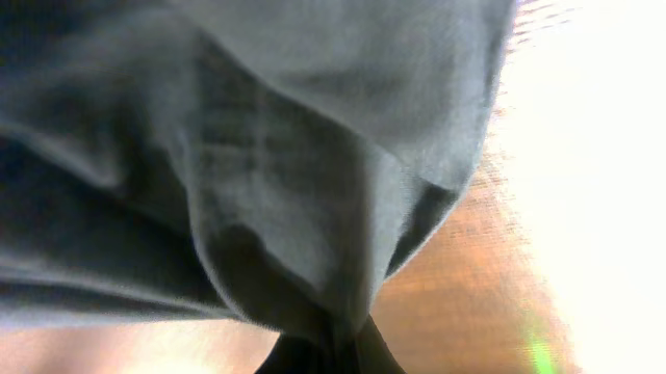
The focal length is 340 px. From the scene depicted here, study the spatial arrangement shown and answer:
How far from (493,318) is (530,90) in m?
0.096

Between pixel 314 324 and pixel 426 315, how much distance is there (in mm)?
84

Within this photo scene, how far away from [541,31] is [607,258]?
0.273 ft

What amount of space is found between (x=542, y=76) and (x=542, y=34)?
1.0 centimetres

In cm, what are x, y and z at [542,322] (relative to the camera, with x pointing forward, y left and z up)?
(13.8, -8.8, -5.7)

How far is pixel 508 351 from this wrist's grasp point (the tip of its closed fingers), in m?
0.107

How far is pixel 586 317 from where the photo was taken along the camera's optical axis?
13.3cm

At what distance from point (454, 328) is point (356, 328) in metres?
0.095

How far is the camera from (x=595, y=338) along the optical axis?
140 mm

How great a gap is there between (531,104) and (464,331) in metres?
0.101

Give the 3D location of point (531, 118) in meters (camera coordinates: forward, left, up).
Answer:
(0.094, -0.056, 0.019)

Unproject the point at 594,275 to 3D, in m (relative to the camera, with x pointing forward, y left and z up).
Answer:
(0.121, -0.096, -0.033)

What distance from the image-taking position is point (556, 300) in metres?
0.130

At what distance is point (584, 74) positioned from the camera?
87 mm

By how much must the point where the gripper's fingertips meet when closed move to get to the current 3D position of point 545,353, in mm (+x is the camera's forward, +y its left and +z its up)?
(55, -97, -40)

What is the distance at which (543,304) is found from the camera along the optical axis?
0.434 feet

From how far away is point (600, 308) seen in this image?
0.425ft

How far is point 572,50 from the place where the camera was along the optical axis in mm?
84

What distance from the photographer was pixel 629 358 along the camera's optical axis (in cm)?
14.4

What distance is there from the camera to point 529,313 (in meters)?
0.136
